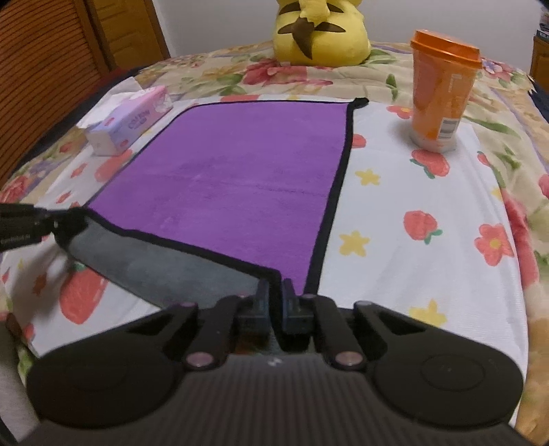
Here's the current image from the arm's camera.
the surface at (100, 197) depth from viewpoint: 27.6 centimeters.
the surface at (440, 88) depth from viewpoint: 18.5 centimeters.
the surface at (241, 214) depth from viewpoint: 22.1 centimeters.
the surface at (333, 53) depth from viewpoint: 45.7 centimeters.
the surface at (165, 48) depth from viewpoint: 143.5 centimeters.
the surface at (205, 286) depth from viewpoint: 16.0 centimeters.
